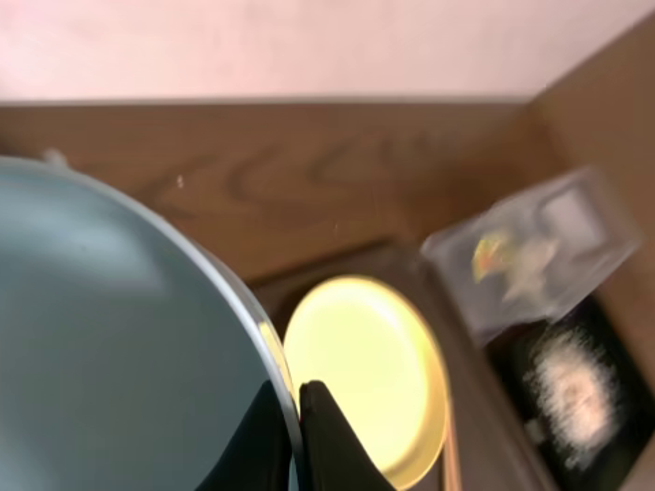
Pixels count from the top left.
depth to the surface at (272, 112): 0.51 m
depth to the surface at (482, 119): 0.80 m
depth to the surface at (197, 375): 0.12 m
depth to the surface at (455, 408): 0.47 m
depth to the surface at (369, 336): 0.44 m
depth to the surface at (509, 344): 0.57 m
